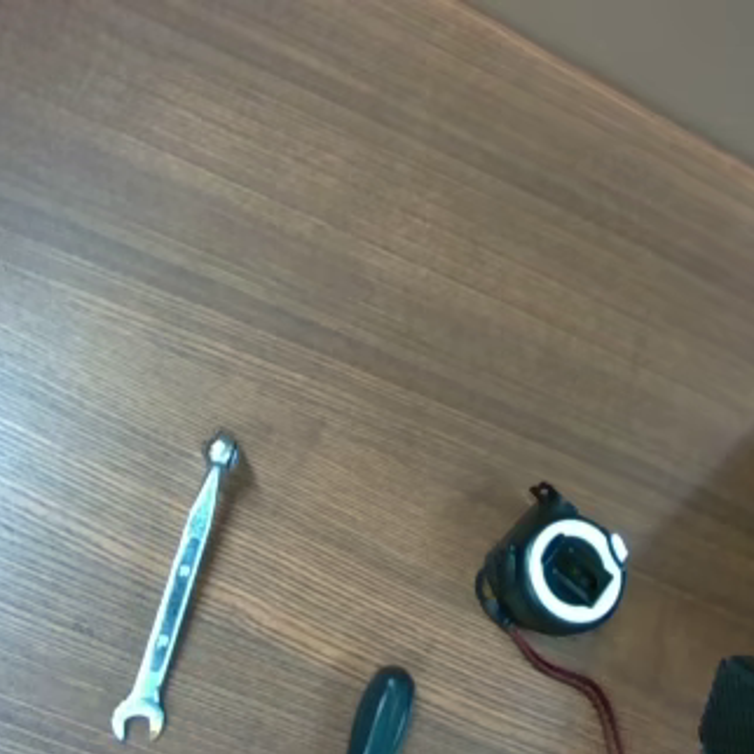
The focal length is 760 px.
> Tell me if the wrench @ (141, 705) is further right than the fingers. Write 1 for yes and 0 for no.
0
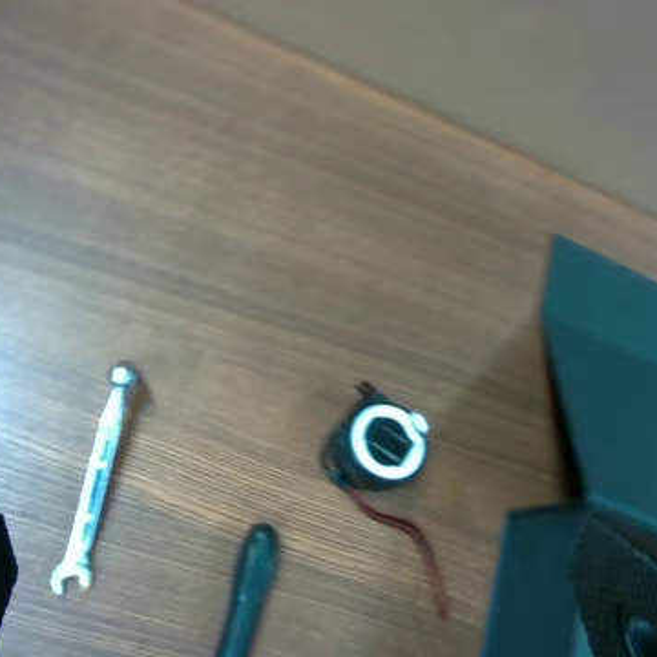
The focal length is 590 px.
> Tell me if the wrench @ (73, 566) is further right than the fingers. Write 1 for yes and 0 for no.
0
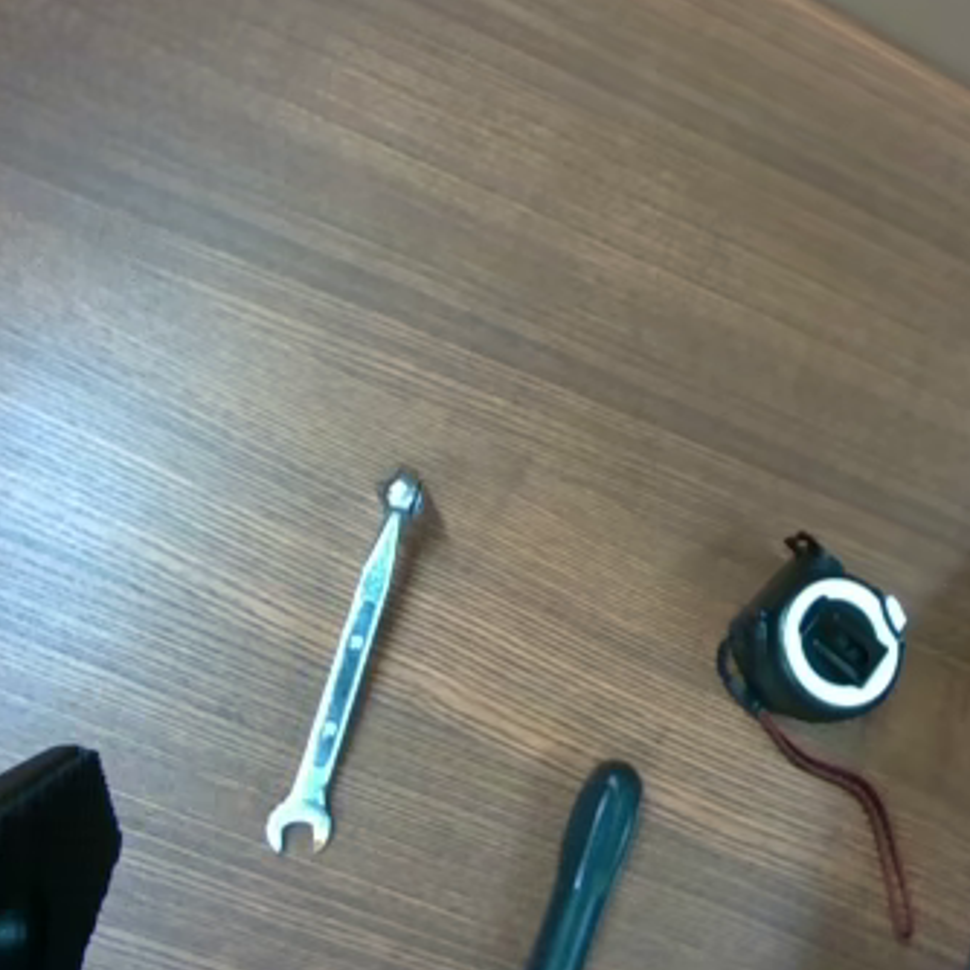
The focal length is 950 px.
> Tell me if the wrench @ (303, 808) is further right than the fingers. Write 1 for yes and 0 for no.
0
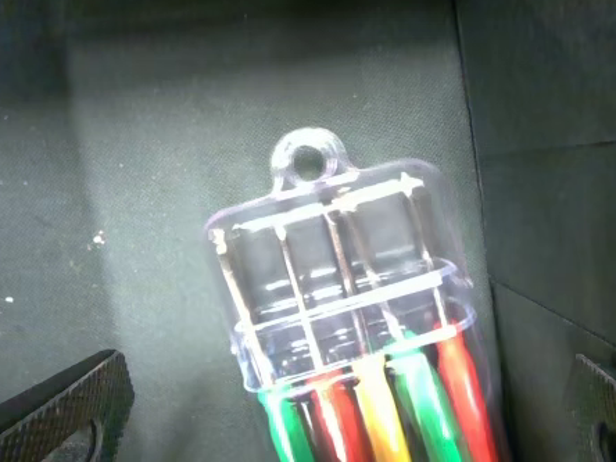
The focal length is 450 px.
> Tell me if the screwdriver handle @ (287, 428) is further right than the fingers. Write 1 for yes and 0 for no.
0
